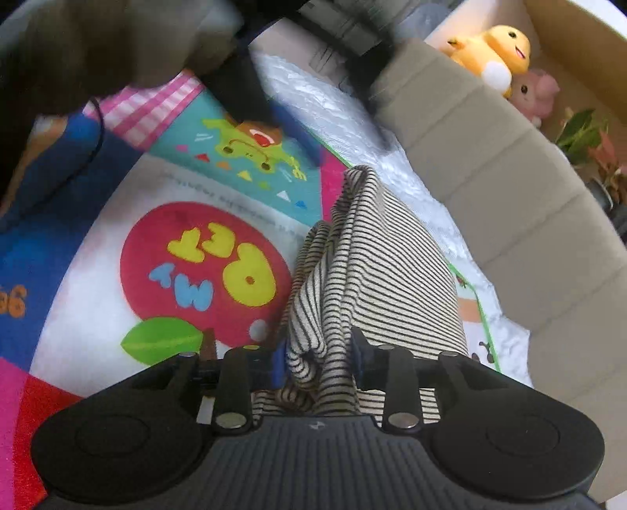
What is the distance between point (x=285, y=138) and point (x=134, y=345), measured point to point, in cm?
The distance is about 30.5 centimetres.
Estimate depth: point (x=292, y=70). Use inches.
It's roughly 23.2 inches from the lens.
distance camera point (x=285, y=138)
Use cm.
It's about 34.8 centimetres away.
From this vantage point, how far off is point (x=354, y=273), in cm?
It's 14.2 centimetres away.
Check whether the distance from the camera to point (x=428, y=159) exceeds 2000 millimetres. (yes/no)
no
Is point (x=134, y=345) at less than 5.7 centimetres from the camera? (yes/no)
no
